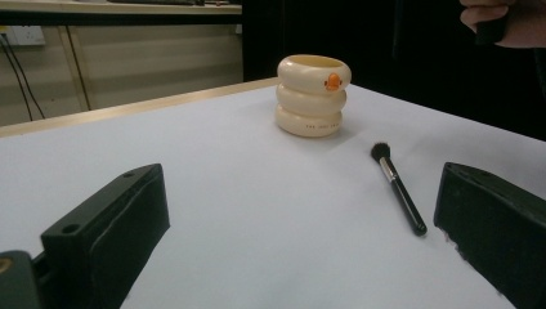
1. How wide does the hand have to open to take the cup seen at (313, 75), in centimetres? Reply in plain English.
The breadth of the cup seen at (313, 75) is about 9.6 cm.
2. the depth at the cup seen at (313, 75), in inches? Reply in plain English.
The distance from the camera to the cup seen at (313, 75) is 13.8 in.
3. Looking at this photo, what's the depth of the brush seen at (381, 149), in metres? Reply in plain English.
In this image, the depth of the brush seen at (381, 149) is roughly 0.350 m.
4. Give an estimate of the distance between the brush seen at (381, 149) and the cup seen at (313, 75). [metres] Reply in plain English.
The vector from the brush seen at (381, 149) to the cup seen at (313, 75) has a length of 0.127 m.
